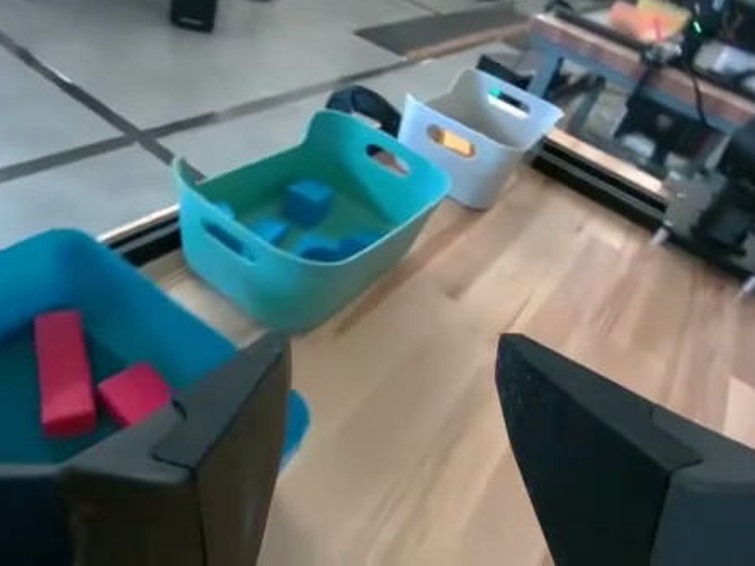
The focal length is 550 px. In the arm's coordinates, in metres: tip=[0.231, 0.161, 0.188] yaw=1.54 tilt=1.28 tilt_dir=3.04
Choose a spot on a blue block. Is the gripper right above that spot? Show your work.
Blue block: at (306, 201)
Going straight down, the gripper lands: below the image
Error right in the image ≈ -0.013 m
Error up in the image ≈ 0.320 m
Image right, in the arm's axes = (cos(yaw), sin(yaw)) = (cos(1.54), sin(1.54)) = (0.031, 1.000)
Image up, in the arm's axes = (-sin(yaw), cos(yaw)) = (-1.000, 0.031)
Move = error right * image right + error up * image up = -0.013 * (0.031, 1.000) + 0.320 * (-1.000, 0.031) = (-0.320, -0.003) m
Goal = tip + move = (0.231, 0.161) + (-0.320, -0.003) = (-0.089, 0.158) m
Length of the move = sqrt((-0.320)^2 + (-0.003)^2) = 0.320 m
Lined up (within 0.02 m)? 0.320 >= 0.02, so no
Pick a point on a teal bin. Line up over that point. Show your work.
Teal bin: at (288, 288)
Going straight down, the gripper lands: below the image
Error right in the image ≈ -0.018 m
Error up in the image ≈ 0.186 m
Image right, in the arm's axes = (cos(yaw), sin(yaw)) = (cos(1.54), sin(1.54)) = (0.031, 1.000)
Image up, in the arm's axes = (-sin(yaw), cos(yaw)) = (-1.000, 0.031)
Move = error right * image right + error up * image up = -0.018 * (0.031, 1.000) + 0.186 * (-1.000, 0.031) = (-0.187, -0.012) m
Goal = tip + move = (0.231, 0.161) + (-0.187, -0.012) = (0.044, 0.149) m
Length of the move = sqrt((-0.187)^2 + (-0.012)^2) = 0.187 m
Lined up before the move (within 0.02 m)? 0.187 >= 0.02, so no
